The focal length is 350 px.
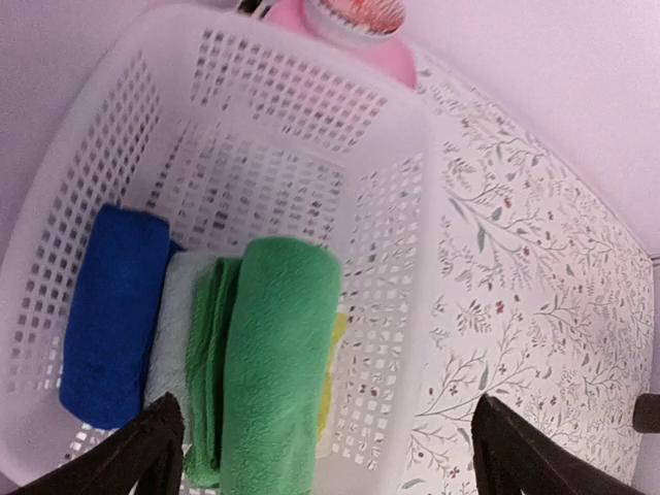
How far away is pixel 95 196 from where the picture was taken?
0.21m

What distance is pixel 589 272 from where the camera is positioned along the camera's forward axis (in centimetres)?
51.6

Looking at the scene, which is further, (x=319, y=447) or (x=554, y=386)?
(x=554, y=386)

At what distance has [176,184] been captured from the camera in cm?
28.6

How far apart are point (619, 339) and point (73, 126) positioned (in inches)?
34.81

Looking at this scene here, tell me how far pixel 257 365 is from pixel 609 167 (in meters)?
0.73

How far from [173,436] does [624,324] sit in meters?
0.84

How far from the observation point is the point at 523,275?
1.419 ft

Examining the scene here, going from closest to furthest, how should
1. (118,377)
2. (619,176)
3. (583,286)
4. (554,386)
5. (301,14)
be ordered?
(118,377)
(301,14)
(554,386)
(583,286)
(619,176)

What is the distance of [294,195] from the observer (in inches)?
12.80

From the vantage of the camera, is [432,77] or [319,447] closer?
[319,447]

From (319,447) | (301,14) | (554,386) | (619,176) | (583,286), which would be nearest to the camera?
(319,447)

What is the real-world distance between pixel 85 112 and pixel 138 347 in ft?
0.50

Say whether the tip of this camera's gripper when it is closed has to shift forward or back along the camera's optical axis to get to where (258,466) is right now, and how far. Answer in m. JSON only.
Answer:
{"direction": "forward", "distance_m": 0.060}

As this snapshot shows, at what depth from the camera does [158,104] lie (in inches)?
10.56

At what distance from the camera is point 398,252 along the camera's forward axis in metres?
0.27

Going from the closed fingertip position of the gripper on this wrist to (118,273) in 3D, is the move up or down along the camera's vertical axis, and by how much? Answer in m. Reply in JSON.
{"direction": "up", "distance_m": 0.032}

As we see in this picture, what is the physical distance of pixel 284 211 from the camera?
1.044 feet

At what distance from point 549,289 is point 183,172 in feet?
1.66

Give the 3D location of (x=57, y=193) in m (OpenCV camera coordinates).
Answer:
(-0.158, -0.029, 0.163)

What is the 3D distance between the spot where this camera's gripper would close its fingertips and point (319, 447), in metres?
0.19

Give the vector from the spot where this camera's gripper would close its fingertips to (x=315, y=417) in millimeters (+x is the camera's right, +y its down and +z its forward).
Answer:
(-7, 49, 93)

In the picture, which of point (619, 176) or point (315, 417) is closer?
point (315, 417)

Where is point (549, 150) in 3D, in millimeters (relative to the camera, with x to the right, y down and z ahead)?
(406, -169, 541)

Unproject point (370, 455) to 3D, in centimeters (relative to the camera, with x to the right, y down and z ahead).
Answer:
(3.0, 14.7, 21.1)

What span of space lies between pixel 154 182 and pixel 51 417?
211 millimetres

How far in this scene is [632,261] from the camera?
630 millimetres
